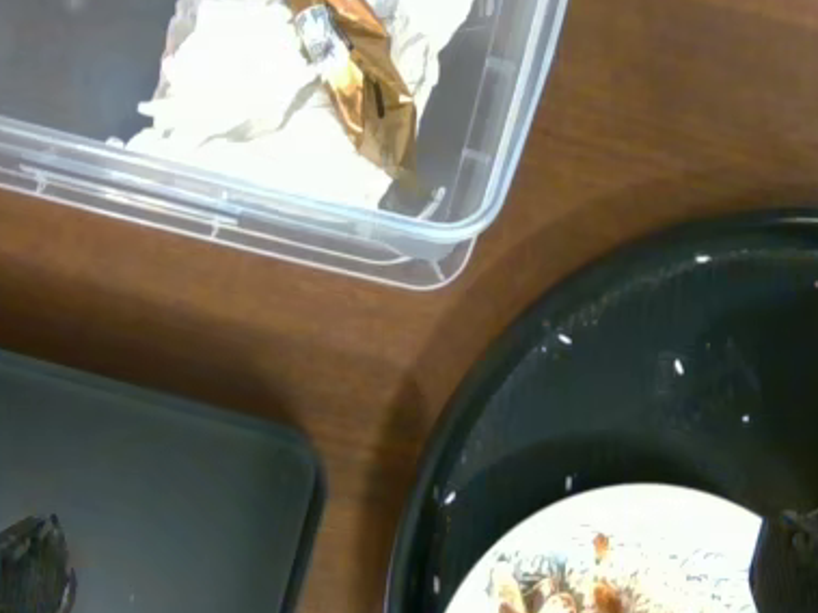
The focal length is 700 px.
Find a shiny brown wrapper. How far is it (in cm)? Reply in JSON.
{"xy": [342, 31], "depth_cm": 29.7}
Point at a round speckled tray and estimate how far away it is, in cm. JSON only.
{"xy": [691, 372], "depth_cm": 31.9}
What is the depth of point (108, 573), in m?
0.30
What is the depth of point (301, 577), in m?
0.30
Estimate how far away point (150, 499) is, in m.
0.31
